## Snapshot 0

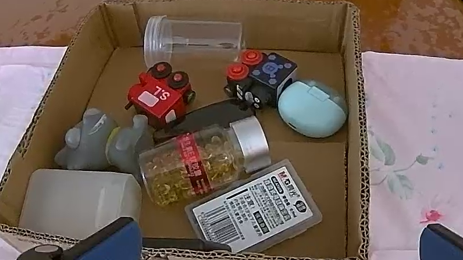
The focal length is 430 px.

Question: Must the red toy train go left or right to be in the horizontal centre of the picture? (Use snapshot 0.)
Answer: right

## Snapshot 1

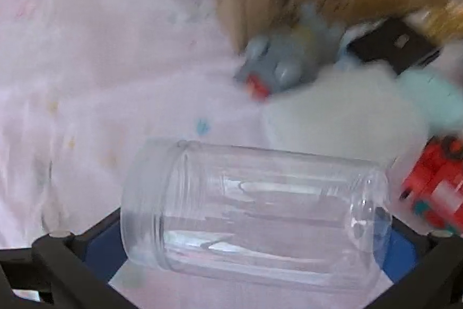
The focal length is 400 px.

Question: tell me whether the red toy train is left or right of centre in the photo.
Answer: right

